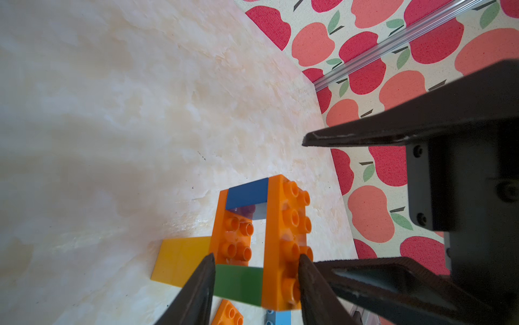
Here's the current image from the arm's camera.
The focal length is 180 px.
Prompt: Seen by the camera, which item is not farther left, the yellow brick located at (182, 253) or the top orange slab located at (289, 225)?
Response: the top orange slab

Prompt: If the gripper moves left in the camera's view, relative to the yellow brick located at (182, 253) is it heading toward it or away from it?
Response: toward it

